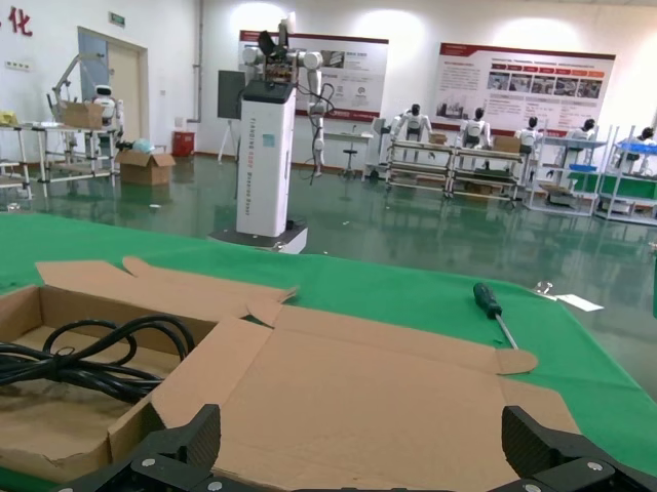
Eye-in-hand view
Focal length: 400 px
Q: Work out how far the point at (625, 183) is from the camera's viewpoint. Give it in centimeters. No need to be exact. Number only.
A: 497
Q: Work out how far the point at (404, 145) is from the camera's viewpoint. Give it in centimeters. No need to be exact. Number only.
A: 613
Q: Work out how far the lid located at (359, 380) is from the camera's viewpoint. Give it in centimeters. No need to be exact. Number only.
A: 36
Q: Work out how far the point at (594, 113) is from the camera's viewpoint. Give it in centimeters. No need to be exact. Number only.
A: 601
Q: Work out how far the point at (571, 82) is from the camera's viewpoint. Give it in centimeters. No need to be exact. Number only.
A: 598
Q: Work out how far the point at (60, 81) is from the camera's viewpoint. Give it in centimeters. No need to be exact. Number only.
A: 484
